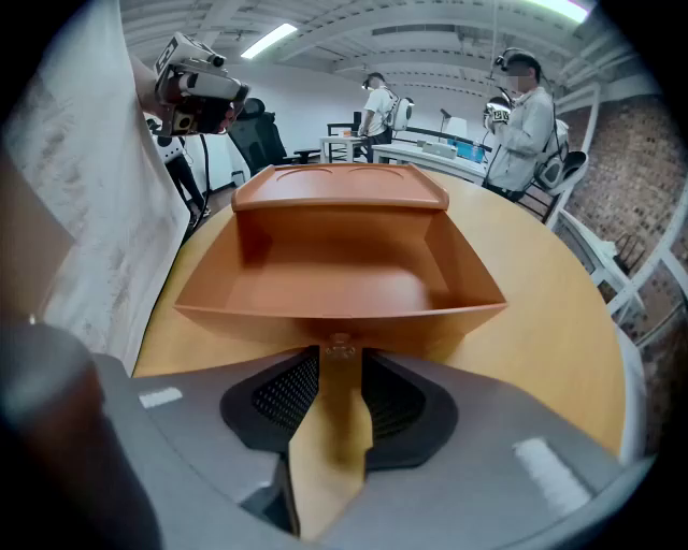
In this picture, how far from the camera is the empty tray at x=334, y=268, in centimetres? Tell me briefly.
Roughly 16.6 cm from the viewpoint.
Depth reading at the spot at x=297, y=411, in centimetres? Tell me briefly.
Roughly 7.3 cm from the viewpoint.
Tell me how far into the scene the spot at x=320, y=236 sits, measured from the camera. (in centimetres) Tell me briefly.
21.0 cm or so.
